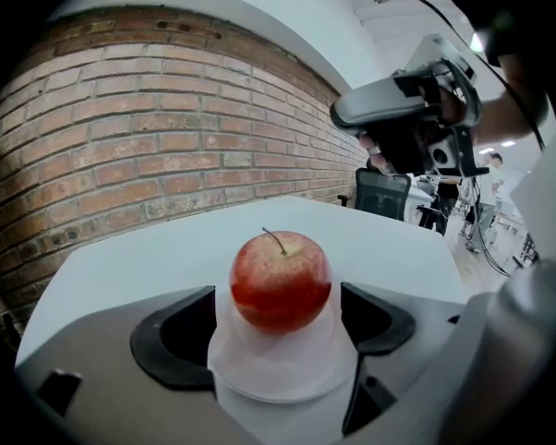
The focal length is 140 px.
<question>depth of the spot at (396, 187)
Report lengths in metres. Reply in plain English.</question>
<answer>The spot at (396, 187) sits about 0.960 m away.</answer>
<question>The spot at (351, 172) is how far from the camera? Report lengths in metres. Reply in plain English.</question>
<answer>The spot at (351, 172) sits about 1.165 m away.</answer>
<question>Does the spot at (391, 116) lie beyond 0.03 m of the camera? Write 1 for yes and 0 for no.</question>
<answer>1</answer>
<question>Depth of the spot at (239, 241) from the viewer? Report lengths in metres. Reply in plain English.</question>
<answer>The camera is 0.248 m from the spot at (239, 241).</answer>
<question>i need the depth for the spot at (289, 189)
Report lengths in metres. Reply in plain English.</question>
<answer>It's about 0.635 m away.</answer>
